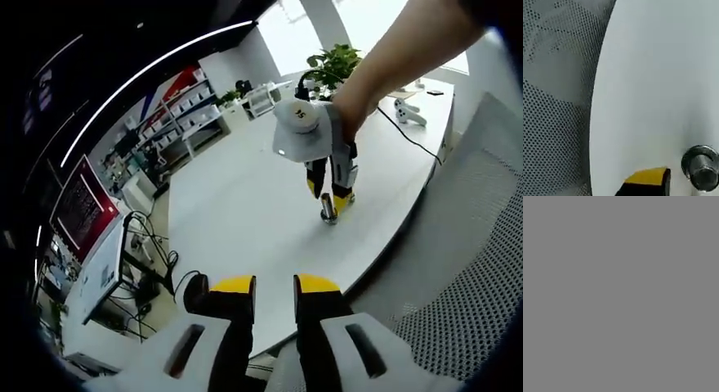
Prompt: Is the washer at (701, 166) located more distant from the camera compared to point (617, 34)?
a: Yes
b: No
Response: b

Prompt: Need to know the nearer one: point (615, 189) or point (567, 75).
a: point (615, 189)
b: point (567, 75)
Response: a

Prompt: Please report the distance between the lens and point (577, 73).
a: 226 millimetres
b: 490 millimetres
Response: a

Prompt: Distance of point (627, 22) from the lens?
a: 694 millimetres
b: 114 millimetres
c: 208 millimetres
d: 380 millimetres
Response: c

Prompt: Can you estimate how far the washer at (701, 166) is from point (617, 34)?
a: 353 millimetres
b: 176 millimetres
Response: b

